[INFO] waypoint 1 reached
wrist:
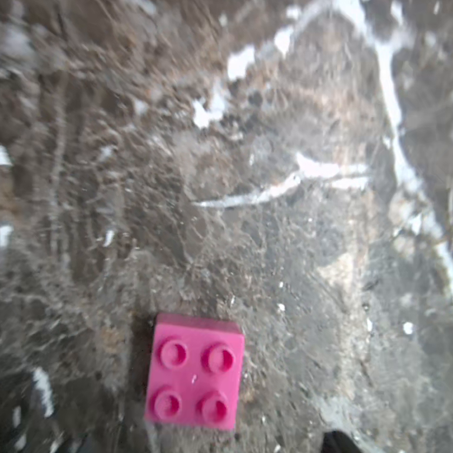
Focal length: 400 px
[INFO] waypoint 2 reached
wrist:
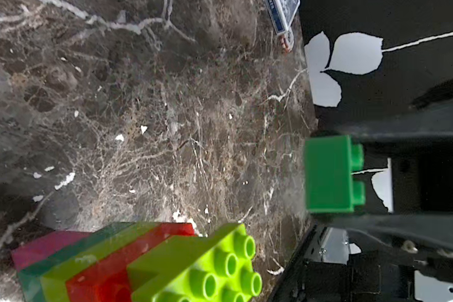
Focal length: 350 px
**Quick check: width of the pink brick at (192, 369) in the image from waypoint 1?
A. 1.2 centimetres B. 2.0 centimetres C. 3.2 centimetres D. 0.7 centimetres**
C

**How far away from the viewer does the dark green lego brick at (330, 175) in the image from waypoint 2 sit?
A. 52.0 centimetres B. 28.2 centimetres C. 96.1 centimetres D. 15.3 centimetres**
D

